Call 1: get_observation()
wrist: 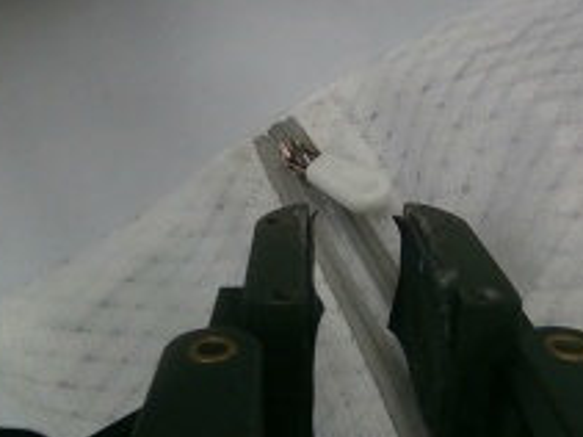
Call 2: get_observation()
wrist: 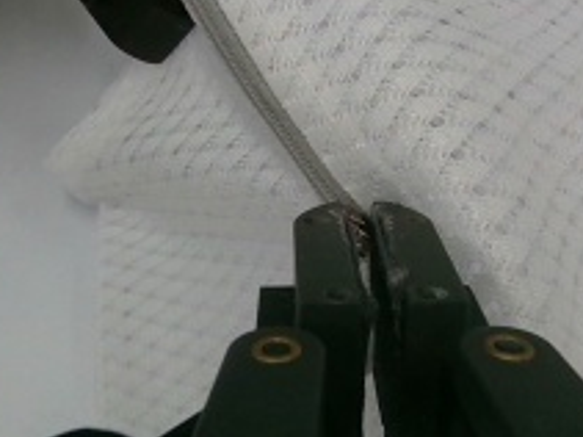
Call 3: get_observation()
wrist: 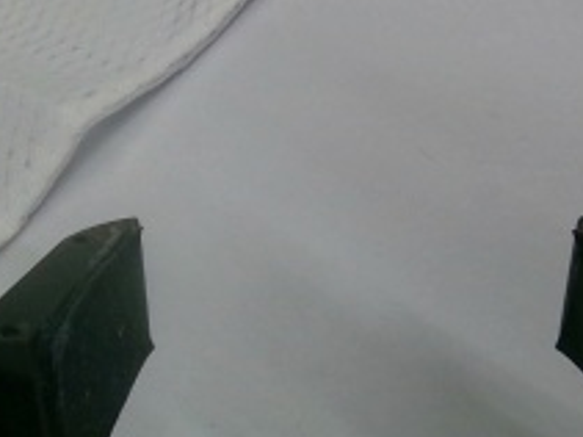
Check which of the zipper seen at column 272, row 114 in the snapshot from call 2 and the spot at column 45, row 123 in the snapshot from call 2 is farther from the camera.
Looking at the zipper seen at column 272, row 114 in the snapshot from call 2 and the spot at column 45, row 123 in the snapshot from call 2, the one further back is the spot at column 45, row 123 in the snapshot from call 2.
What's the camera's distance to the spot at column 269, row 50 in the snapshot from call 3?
The image puts the spot at column 269, row 50 in the snapshot from call 3 at a depth of 19.2 cm.
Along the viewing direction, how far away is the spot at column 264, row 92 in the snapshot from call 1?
The estimated depth of the spot at column 264, row 92 in the snapshot from call 1 from the camera is 15.5 cm.
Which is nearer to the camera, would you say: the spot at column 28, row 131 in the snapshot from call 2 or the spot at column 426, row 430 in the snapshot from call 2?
Comparing how far the spot at column 28, row 131 in the snapshot from call 2 and the spot at column 426, row 430 in the snapshot from call 2 are from the camera, the nearer is the spot at column 426, row 430 in the snapshot from call 2.
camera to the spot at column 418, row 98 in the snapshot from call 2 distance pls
Along the camera's viewing axis, the spot at column 418, row 98 in the snapshot from call 2 is 9.9 cm out.
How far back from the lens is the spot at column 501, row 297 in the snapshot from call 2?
Seen from the camera, the spot at column 501, row 297 in the snapshot from call 2 lies at a depth of 9.2 cm.
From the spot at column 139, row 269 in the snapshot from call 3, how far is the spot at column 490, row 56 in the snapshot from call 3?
Going straight from the spot at column 139, row 269 in the snapshot from call 3 to the spot at column 490, row 56 in the snapshot from call 3 covers 13.3 cm.
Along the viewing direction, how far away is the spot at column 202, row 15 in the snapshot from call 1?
The z-distance from the camera to the spot at column 202, row 15 in the snapshot from call 1 is 17.4 cm.
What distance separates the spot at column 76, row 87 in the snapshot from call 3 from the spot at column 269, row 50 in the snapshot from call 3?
As the crow flies, the spot at column 76, row 87 in the snapshot from call 3 to the spot at column 269, row 50 in the snapshot from call 3 is 6.0 cm.
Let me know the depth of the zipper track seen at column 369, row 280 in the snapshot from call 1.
Relative to the camera, the zipper track seen at column 369, row 280 in the snapshot from call 1 sits at a depth of 11.0 cm.
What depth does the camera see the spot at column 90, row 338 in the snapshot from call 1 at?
Seen from the camera, the spot at column 90, row 338 in the snapshot from call 1 lies at a depth of 14.1 cm.
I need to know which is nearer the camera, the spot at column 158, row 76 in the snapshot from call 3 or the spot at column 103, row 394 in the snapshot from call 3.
Of the spot at column 103, row 394 in the snapshot from call 3 and the spot at column 158, row 76 in the snapshot from call 3, the one nearer the lens is the spot at column 103, row 394 in the snapshot from call 3.
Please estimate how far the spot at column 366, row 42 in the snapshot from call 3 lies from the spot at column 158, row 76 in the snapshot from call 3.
From the spot at column 366, row 42 in the snapshot from call 3 to the spot at column 158, row 76 in the snapshot from call 3 it is 6.5 cm.
